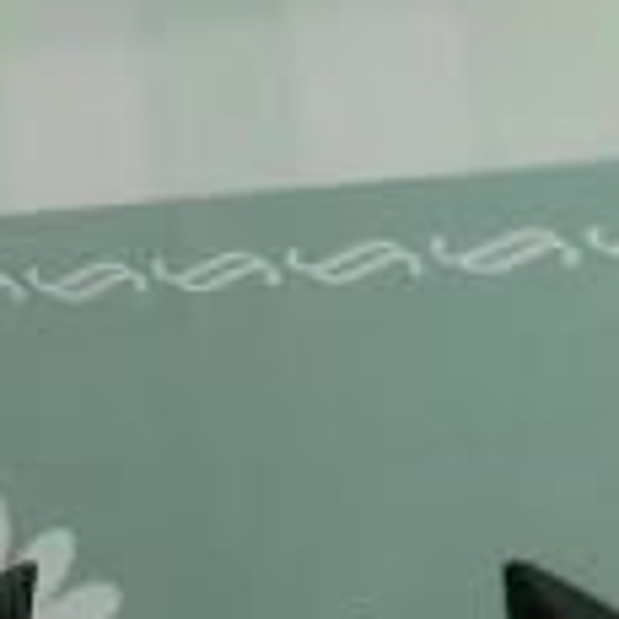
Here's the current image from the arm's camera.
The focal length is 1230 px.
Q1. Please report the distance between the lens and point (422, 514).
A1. 0.313 metres

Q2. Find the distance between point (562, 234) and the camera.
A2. 0.294 metres

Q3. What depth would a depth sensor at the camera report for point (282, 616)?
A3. 0.329 metres

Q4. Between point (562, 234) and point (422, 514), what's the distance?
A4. 0.079 metres

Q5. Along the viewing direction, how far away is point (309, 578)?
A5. 0.325 metres

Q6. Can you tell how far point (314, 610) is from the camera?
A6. 0.326 metres

